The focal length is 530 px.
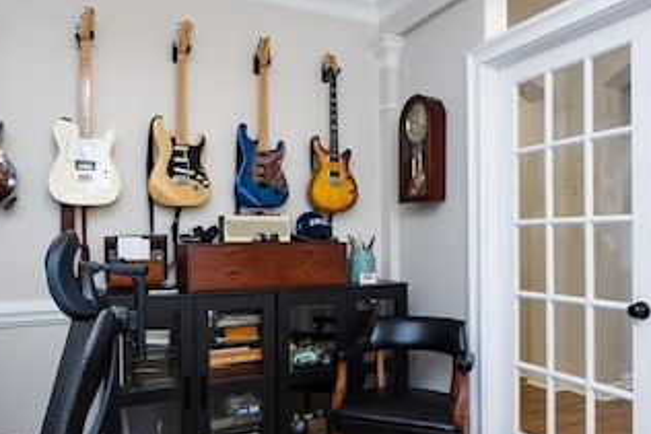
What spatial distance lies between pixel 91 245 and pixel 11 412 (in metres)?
0.81

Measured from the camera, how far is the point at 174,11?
276cm

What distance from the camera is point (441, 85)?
2806mm

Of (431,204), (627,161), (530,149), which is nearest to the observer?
(627,161)

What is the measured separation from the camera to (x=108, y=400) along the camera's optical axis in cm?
104

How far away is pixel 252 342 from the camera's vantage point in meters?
2.51

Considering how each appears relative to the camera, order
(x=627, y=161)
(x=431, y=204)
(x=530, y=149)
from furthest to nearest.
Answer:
(x=431, y=204)
(x=530, y=149)
(x=627, y=161)

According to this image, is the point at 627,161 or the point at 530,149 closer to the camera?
the point at 627,161

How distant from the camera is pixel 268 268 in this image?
253 centimetres

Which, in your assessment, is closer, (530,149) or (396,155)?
(530,149)

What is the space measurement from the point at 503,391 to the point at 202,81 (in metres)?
2.15

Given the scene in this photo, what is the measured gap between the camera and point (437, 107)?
274 cm

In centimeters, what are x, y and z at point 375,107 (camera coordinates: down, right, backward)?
(-65, 30, -324)

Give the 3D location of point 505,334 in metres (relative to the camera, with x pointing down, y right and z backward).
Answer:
(0.56, 0.85, -2.48)

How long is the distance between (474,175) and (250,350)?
4.43 feet

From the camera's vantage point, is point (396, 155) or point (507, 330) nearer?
point (507, 330)

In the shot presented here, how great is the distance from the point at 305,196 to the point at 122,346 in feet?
4.07

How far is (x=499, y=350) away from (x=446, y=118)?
119 centimetres

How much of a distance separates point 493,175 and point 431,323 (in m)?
0.76

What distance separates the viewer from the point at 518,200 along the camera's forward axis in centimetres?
247

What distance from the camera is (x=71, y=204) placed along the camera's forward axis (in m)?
2.44

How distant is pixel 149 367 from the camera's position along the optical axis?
2381 millimetres

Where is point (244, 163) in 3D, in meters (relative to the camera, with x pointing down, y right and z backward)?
(-0.27, -0.42, -2.79)
